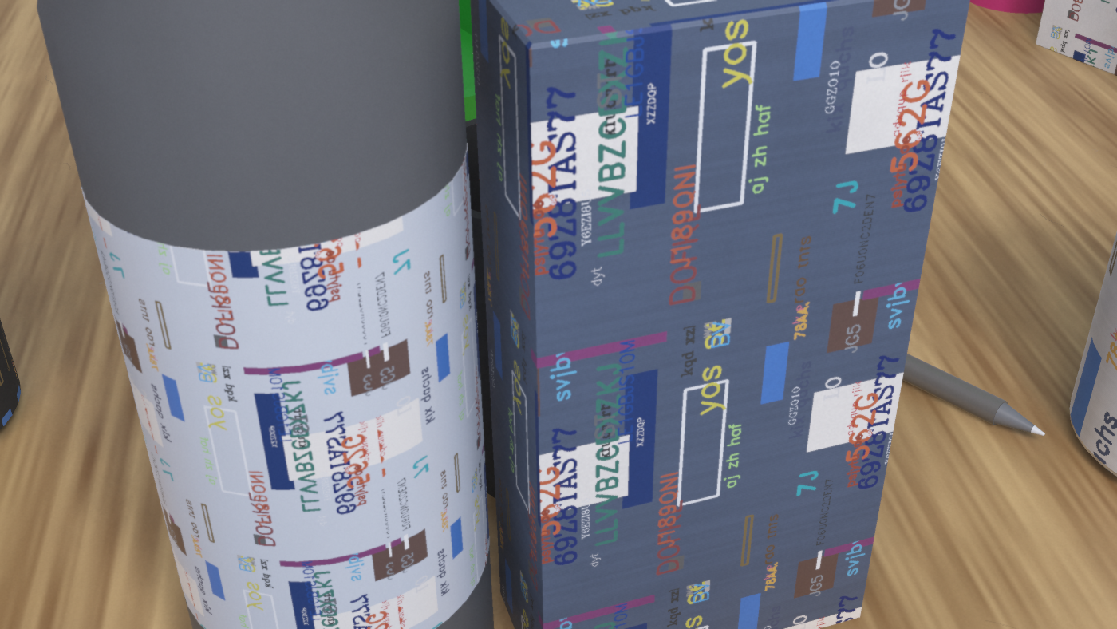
So how much further back is the spot at pixel (1073, 350) than the spot at pixel (548, 385), then, in m? Reply in plain English.
Answer:
That's about 0.182 metres.
What's the 3D distance the spot at pixel (643, 584) to the spot at pixel (615, 146), in m? Reply in plain English.
Answer:
Looks like 0.122 metres.
What's the depth to the spot at pixel (643, 584), in m? Reply in plain English.
Answer:
Around 0.315 metres.
How far into the scene is the spot at pixel (491, 238), counting from the camera, in m? Reply in plain English.
Answer:
Depth: 0.286 metres.
which one is more distant the spot at pixel (682, 531) or the spot at pixel (615, 146)
Reply in plain English.
Answer:
It would be the spot at pixel (682, 531).
